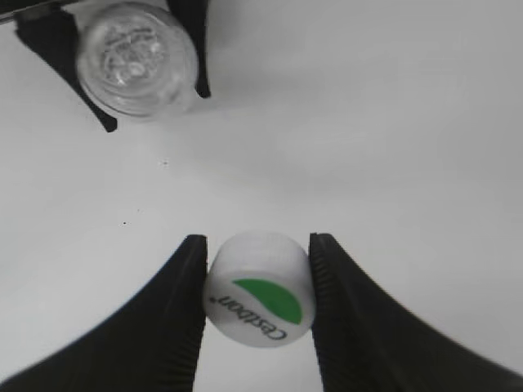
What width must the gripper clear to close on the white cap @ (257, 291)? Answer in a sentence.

The width across the white cap @ (257, 291) works out to 27 mm.

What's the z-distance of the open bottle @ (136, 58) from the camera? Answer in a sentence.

The open bottle @ (136, 58) has a depth from the camera of 195 mm.

